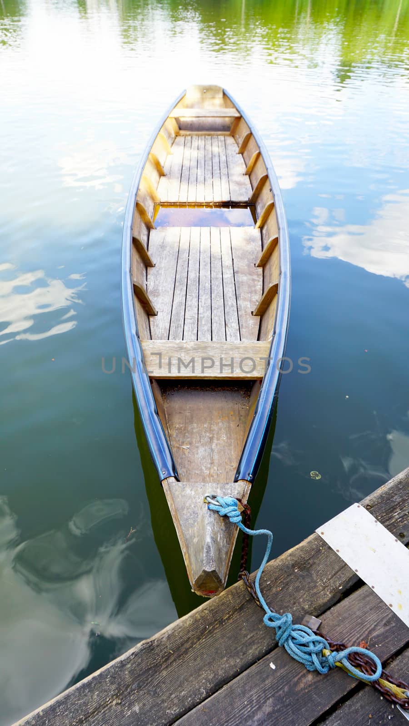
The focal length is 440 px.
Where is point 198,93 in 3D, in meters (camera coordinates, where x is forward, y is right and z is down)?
(10.33, -0.13, -6.41)

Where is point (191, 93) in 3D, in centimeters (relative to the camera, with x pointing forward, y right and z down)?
(1030, -32, -640)

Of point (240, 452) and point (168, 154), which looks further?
point (168, 154)

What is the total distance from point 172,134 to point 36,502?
8.16 m

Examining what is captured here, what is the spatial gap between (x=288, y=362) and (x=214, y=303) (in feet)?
3.68

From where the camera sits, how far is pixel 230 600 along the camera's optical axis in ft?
7.86

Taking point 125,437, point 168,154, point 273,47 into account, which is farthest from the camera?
point 273,47

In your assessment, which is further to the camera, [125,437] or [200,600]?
[125,437]

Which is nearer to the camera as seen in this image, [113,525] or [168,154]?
[113,525]

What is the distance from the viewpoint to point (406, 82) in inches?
631

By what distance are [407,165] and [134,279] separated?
348 inches

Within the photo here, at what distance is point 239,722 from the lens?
78.4 inches

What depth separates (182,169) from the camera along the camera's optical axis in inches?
311

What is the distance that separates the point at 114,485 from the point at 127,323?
55.4 inches

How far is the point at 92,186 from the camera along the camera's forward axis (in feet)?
29.9

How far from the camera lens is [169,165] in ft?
26.3

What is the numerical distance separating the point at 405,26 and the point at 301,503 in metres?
31.9

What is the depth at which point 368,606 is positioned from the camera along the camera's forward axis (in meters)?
2.39

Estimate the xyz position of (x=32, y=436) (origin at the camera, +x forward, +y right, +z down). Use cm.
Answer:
(418, -165, 71)

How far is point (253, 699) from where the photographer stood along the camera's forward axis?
206cm

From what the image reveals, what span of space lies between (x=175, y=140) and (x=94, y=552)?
27.8 feet

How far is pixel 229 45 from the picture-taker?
22859 mm

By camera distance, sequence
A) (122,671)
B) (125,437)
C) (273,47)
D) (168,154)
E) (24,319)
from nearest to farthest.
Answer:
(122,671)
(125,437)
(24,319)
(168,154)
(273,47)
